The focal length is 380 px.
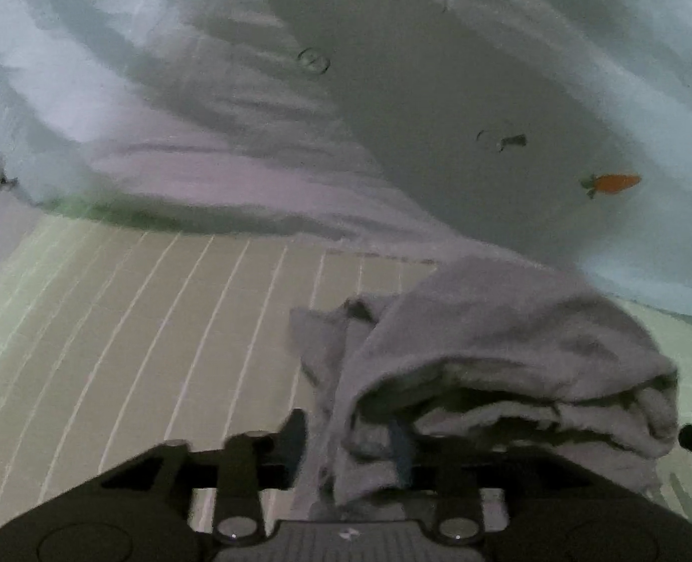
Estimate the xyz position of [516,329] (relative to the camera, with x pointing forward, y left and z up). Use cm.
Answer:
(21.3, -10.5, -2.8)

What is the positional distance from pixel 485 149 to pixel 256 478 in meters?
0.37

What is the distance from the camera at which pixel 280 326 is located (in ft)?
0.93

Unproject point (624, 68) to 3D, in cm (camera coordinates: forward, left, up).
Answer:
(23.2, -25.2, 20.7)

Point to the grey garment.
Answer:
(488, 346)

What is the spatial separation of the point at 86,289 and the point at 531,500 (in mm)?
354

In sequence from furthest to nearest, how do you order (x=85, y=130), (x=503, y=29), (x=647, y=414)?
(x=85, y=130)
(x=503, y=29)
(x=647, y=414)

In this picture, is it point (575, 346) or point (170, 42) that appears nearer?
point (575, 346)

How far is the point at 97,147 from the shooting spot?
30.9 cm

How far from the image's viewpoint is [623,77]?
238 mm

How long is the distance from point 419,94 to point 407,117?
2.9 centimetres

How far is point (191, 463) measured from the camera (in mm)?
78

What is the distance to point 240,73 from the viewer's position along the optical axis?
12.12 inches

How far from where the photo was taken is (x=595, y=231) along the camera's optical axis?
0.39 m

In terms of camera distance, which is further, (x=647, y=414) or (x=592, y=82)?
(x=592, y=82)

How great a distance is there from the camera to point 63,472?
0.17 metres

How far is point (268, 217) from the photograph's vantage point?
1.165 feet

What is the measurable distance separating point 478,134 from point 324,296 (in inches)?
8.77
